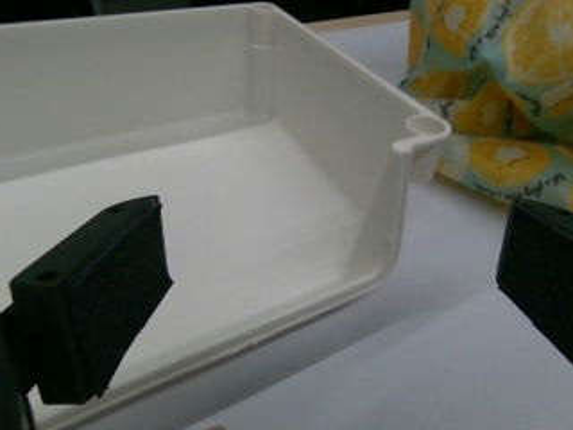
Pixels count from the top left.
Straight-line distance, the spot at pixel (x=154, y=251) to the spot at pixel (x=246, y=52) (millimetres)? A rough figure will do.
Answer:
233 mm
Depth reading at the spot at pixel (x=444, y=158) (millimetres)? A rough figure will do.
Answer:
241 mm
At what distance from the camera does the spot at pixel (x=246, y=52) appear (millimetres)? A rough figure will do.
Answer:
289 mm
